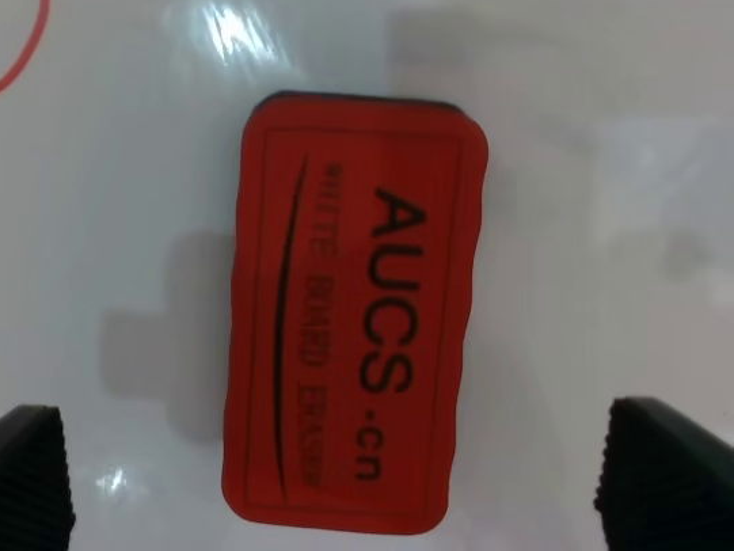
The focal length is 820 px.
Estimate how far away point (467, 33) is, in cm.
19.8
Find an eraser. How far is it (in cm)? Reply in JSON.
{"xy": [357, 314], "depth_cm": 18.8}
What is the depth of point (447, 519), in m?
0.220
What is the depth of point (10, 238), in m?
0.209
